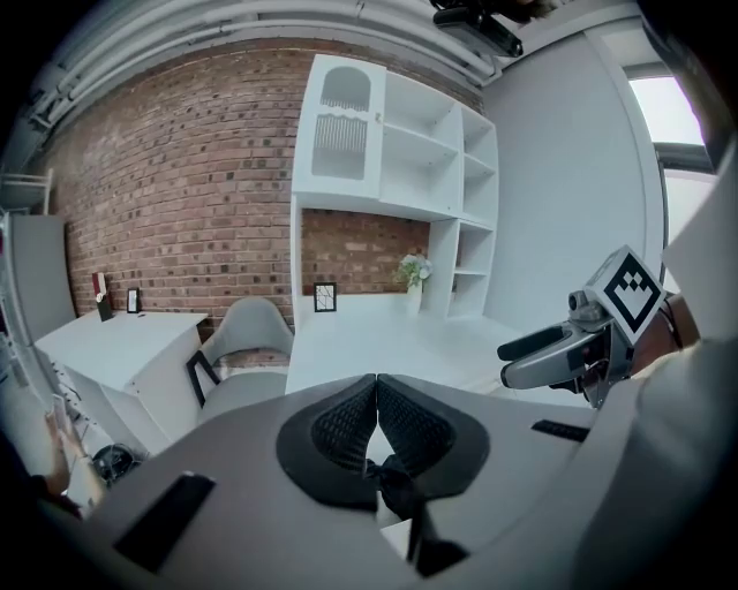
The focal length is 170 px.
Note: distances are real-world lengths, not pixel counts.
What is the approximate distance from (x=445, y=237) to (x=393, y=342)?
569 millimetres

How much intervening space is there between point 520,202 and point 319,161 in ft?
4.007

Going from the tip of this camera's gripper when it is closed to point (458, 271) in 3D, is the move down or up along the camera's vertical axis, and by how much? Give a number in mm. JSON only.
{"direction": "up", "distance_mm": 156}

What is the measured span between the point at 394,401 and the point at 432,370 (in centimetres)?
44.8

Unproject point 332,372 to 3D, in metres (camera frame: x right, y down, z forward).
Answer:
(-0.103, 0.214, 0.434)

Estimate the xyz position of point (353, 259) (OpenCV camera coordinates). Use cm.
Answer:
(-9.7, -17.7, 92.0)

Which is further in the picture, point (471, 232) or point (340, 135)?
point (471, 232)

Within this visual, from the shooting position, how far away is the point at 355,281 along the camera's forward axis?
95.6 centimetres

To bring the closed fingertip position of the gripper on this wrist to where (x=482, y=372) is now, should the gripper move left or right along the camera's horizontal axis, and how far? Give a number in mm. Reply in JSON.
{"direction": "right", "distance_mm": 347}

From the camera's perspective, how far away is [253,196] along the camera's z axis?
0.678m

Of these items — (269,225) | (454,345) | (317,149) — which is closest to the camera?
(317,149)

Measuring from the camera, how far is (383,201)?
1.937 ft

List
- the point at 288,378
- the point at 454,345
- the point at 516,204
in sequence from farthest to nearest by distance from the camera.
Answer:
the point at 516,204 > the point at 454,345 > the point at 288,378

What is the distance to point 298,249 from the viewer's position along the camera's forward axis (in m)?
0.633

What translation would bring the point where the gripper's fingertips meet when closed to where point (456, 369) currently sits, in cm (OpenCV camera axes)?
(24.6, 17.7, 35.9)

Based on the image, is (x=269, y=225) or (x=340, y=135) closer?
(x=340, y=135)

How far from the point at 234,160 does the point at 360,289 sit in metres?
0.949

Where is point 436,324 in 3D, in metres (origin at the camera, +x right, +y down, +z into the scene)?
(0.306, 0.149, 0.787)

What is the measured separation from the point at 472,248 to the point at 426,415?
1.114 m

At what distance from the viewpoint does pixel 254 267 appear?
30.33 inches

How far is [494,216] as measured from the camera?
787mm

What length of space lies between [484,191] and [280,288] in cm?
124.5

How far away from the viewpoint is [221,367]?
32.53 inches

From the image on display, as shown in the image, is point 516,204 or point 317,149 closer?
point 317,149

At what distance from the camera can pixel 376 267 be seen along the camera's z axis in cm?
97.1

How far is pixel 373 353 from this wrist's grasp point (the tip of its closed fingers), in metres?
0.451

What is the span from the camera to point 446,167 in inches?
28.08
